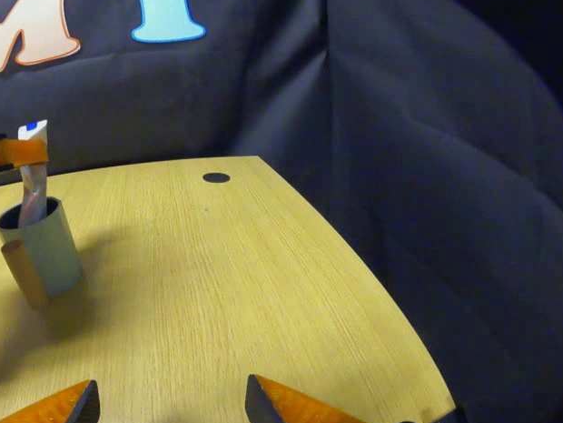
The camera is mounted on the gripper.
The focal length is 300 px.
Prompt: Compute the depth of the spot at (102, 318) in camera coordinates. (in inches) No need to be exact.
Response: 9

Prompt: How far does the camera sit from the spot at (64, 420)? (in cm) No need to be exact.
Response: 6

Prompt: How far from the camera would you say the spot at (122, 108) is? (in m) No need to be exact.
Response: 0.55

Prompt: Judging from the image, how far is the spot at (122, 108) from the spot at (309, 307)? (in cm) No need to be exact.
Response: 59

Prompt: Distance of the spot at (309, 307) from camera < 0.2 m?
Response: nope

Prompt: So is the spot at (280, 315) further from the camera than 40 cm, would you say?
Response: nope

